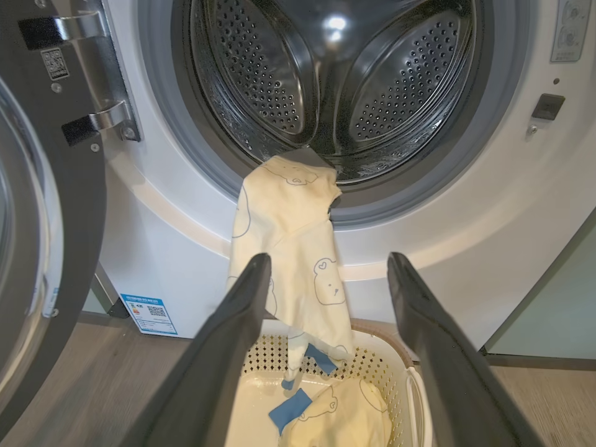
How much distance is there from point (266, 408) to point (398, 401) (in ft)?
0.714

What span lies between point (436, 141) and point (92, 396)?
0.677 metres

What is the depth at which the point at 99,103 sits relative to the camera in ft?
0.934

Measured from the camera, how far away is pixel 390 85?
0.306 m

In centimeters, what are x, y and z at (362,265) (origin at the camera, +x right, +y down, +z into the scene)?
(8.7, 5.9, 40.6)

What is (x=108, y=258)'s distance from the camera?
1.486 feet

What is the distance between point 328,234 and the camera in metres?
0.360

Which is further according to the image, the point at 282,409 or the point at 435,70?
the point at 282,409

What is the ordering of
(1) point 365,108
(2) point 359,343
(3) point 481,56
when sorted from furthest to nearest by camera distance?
(2) point 359,343
(1) point 365,108
(3) point 481,56

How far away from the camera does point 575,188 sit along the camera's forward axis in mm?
270

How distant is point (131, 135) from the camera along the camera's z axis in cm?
33.1

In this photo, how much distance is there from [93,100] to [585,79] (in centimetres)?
43.0

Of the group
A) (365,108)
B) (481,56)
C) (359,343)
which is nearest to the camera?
(481,56)

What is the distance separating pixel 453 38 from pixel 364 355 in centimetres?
43.9

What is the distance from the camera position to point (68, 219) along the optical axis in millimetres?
277

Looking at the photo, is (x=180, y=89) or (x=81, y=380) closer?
(x=180, y=89)

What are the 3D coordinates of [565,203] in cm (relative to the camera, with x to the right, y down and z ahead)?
(28.0, -2.1, 28.3)

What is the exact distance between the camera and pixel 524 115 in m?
0.253

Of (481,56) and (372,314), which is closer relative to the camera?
(481,56)

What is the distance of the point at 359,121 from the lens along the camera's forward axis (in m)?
0.343

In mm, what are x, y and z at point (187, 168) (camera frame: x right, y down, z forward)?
(-124, -61, 351)

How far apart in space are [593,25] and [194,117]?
36.1 centimetres

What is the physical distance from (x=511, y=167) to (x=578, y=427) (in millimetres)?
534
